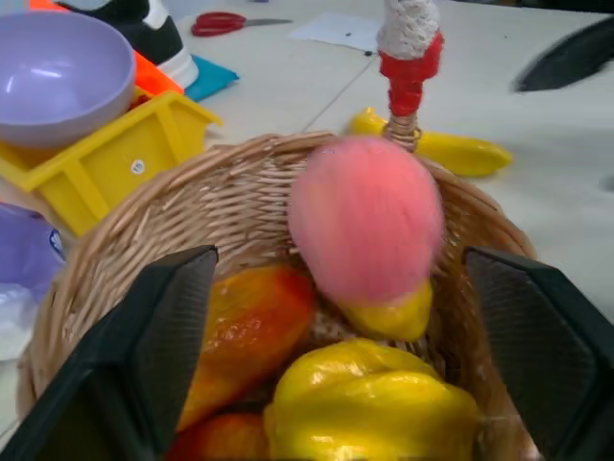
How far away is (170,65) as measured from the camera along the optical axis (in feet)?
1.426

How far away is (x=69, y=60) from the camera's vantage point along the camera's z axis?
317 millimetres

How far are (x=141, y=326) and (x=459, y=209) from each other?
159mm

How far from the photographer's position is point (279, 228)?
24.0 centimetres

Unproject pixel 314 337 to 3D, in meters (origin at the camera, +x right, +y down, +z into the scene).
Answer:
(0.004, 0.058, 0.209)

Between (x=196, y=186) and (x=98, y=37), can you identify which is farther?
(x=98, y=37)

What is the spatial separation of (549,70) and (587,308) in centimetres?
18.0

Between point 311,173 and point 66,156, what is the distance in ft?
0.659

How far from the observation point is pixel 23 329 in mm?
226

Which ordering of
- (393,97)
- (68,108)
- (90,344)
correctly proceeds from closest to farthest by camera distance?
(90,344)
(393,97)
(68,108)

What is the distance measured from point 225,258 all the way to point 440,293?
128 millimetres

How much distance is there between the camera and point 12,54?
29.8 centimetres

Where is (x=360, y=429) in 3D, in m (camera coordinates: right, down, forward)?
(0.019, 0.069, 0.132)

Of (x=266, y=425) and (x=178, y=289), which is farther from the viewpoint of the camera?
(x=266, y=425)

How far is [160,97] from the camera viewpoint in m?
0.303

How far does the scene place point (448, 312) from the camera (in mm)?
198

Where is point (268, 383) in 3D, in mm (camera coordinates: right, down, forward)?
(-20, 77, 192)

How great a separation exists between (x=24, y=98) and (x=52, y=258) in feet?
0.470

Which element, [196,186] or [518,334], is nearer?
[518,334]

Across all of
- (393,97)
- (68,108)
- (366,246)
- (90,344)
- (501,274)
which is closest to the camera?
(90,344)

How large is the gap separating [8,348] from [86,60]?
23.6cm

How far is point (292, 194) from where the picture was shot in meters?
0.155

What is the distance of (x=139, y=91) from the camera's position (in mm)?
375
